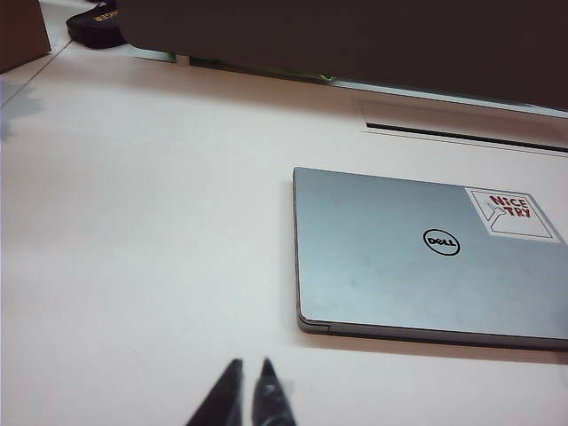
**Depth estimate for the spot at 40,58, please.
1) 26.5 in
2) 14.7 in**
1)

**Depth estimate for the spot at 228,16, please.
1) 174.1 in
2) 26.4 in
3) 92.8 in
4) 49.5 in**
2)

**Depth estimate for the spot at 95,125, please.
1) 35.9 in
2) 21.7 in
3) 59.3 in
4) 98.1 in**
2)

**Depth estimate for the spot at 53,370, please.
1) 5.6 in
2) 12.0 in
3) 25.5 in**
2)

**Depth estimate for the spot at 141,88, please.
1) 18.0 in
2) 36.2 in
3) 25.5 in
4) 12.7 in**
3)

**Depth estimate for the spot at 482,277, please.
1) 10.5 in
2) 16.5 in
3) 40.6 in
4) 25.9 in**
2)

